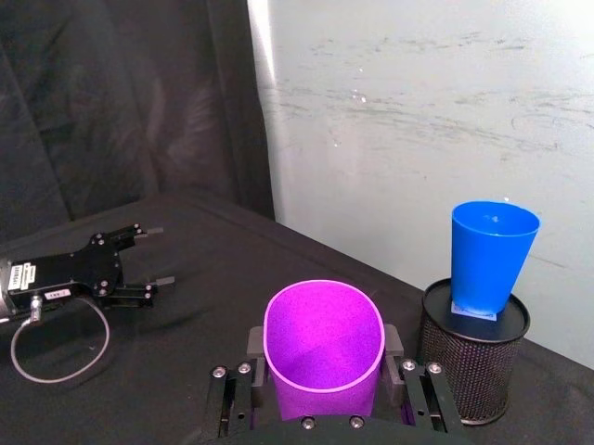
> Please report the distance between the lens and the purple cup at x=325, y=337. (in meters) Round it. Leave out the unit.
0.17
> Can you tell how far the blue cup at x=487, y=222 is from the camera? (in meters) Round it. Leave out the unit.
0.32
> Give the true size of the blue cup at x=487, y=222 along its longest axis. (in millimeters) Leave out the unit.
94
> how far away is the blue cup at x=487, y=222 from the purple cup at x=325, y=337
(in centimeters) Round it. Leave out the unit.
22
